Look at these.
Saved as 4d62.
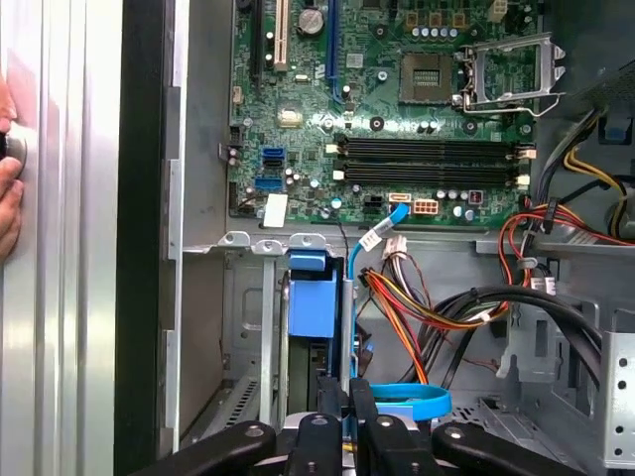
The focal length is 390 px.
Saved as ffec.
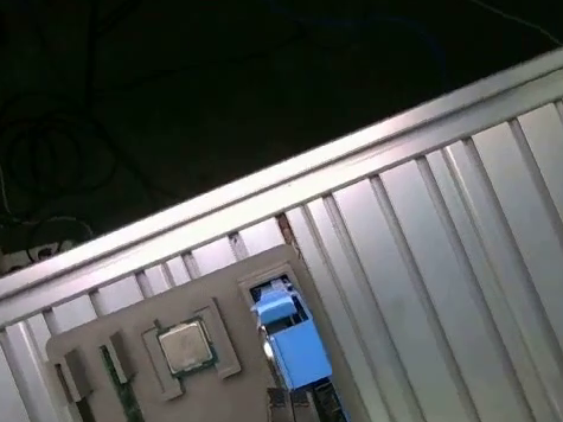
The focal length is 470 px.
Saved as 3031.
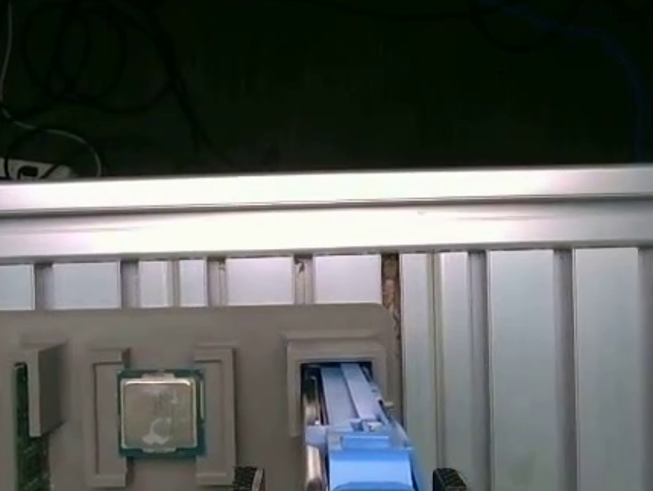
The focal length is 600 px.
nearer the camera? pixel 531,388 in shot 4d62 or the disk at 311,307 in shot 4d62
disk at 311,307 in shot 4d62
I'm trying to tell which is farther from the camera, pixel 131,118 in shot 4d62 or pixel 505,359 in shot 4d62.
pixel 505,359 in shot 4d62
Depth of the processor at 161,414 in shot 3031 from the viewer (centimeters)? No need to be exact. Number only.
25
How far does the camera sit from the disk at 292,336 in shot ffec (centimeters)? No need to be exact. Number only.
21
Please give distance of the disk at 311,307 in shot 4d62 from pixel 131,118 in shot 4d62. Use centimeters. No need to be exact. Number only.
11
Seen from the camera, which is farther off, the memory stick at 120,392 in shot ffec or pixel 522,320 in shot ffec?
pixel 522,320 in shot ffec
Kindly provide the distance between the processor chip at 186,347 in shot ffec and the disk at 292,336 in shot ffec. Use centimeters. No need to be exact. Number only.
16
